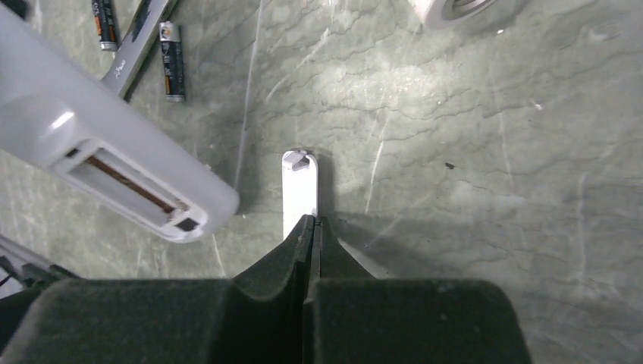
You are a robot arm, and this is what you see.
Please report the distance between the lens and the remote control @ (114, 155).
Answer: 12.9 cm.
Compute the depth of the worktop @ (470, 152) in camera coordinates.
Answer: 11.2 cm.
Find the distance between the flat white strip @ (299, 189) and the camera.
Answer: 15.4 cm.
